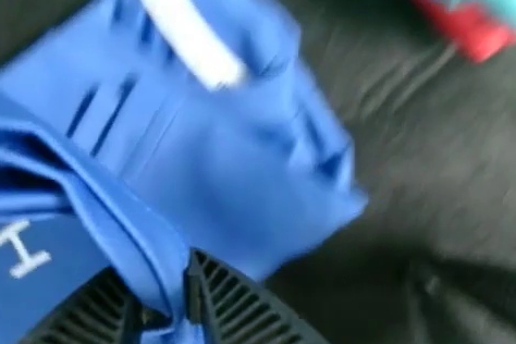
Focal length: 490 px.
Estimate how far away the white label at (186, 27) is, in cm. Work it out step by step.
True size ≈ 1.7 cm
Edge pixels: (167, 41), (203, 17)
Size in the image = √((203 − 167)² + (41 − 17)²) = 43 px
Distance = focal length × true size / size in the image = 490 × 1.7 / 43 = 19.4 cm
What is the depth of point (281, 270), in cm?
20.1
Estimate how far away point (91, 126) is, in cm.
20.1
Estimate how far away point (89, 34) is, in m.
0.20
